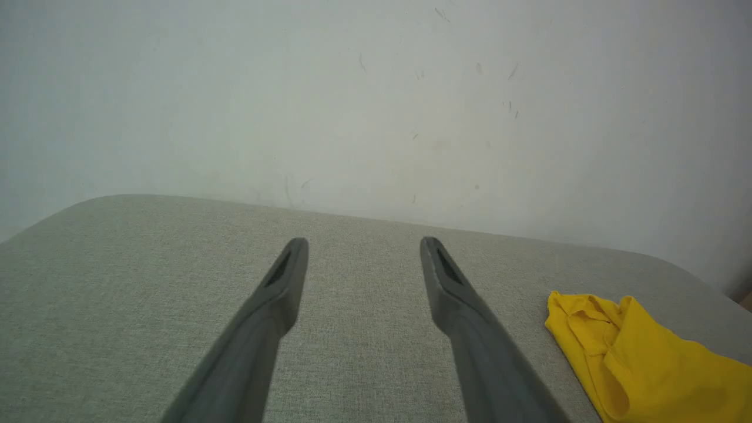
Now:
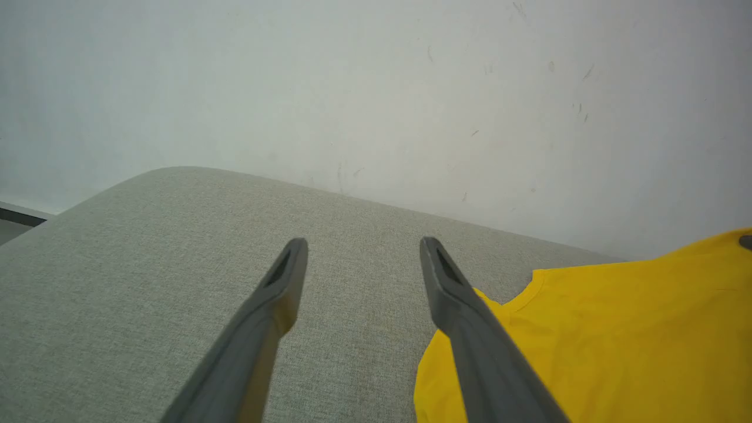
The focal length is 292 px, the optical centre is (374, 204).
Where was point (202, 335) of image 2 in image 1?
[121, 379]
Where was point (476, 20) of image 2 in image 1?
[404, 28]
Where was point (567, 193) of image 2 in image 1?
[508, 187]
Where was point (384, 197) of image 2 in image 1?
[335, 207]
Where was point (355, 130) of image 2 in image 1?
[297, 142]
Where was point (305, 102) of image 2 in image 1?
[241, 117]
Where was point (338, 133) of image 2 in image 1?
[279, 146]
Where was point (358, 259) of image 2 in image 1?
hidden
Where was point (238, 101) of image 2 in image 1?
[170, 121]
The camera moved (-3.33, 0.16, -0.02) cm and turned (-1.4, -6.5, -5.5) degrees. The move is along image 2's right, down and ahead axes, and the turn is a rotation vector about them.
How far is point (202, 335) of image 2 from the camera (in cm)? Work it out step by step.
In image 1: (121, 379)
Lens distortion: too large to triangulate
Depth by eye ≈ 20.7 cm
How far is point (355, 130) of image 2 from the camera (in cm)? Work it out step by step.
In image 1: (297, 142)
Lens distortion: small
With the camera's turn undone = (297, 142) rotated by (1.4, 6.5, 5.5) degrees = (338, 131)
Disparity in x = 338 − 355 = -17 px
Pixels from centre = 338 − 374 = -36 px
Depth = (focal length × move right − pixels from centre × move ahead) ÷ disparity = (292 × (-3.33) − (-36) × (-0.02)) ÷ (-17) = (-972.36 − 0.72) ÷ (-17) = -973.08 ÷ (-17) = 57.2 cm
